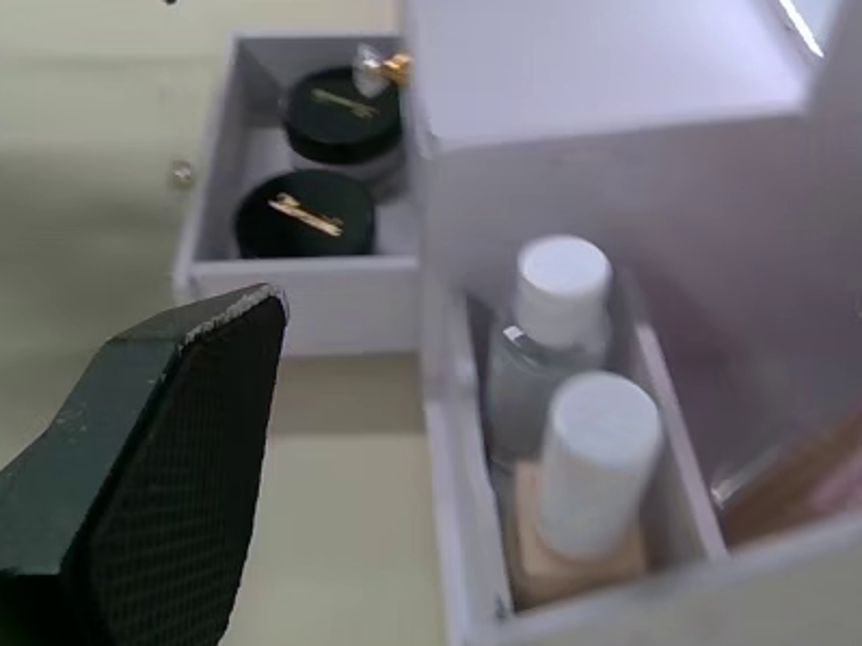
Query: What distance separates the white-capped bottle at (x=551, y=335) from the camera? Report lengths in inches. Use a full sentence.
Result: The white-capped bottle at (x=551, y=335) has a depth from the camera of 9.6 inches.
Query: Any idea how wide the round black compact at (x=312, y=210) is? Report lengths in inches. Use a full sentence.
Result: Width-wise, the round black compact at (x=312, y=210) comes in at 2.1 inches.
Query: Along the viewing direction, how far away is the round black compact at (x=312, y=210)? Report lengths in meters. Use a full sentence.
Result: In camera coordinates, the round black compact at (x=312, y=210) has a depth of 0.334 meters.
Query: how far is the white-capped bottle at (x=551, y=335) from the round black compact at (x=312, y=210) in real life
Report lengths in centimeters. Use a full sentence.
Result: Between the round black compact at (x=312, y=210) and the white-capped bottle at (x=551, y=335), the distance is 13.2 centimeters.
